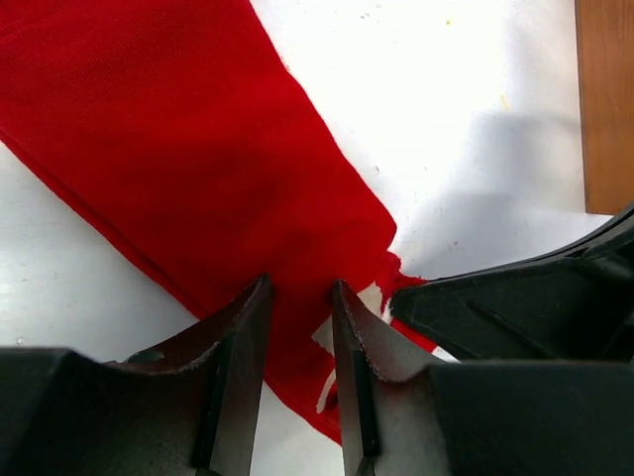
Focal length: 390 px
If I'm looking through this camera, how far away is the spot at (478, 349)?
(a) 282 mm
(b) 482 mm
(c) 96 mm
(d) 165 mm
(d)
If I'm looking through this camera, how far away is the spot at (514, 295)?
(a) 111 mm
(b) 79 mm
(c) 157 mm
(d) 56 mm
(c)
If I'm looking through this camera, how far away is the spot at (535, 408)?
(a) 31 mm
(b) 15 mm
(a)
If I'm looking through this camera, how far away is the spot at (193, 19)?
(a) 44 mm
(b) 117 mm
(c) 27 mm
(d) 72 mm
(b)
If I'm looking through this camera, how far away is the spot at (301, 261)?
(a) 88 mm
(b) 153 mm
(b)
